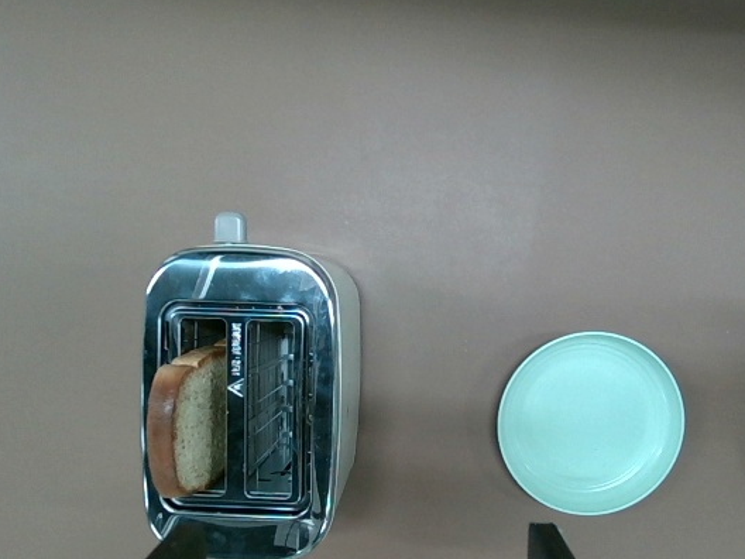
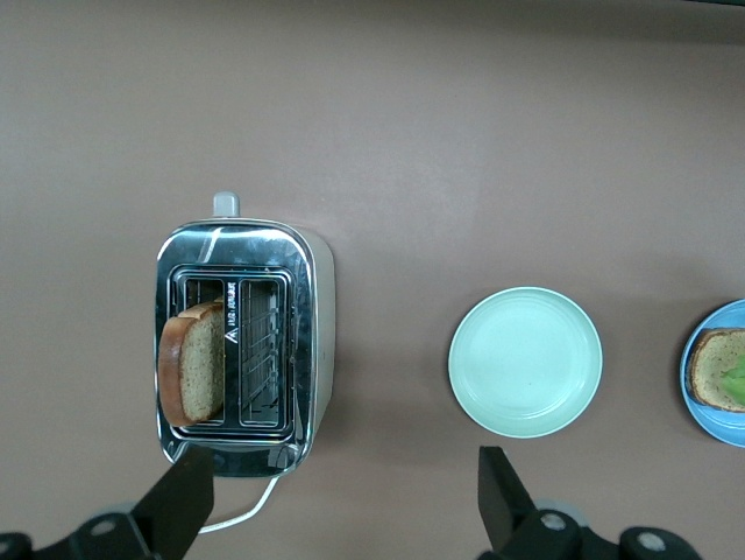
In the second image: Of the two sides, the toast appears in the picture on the left.
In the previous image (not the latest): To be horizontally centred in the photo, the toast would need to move right.
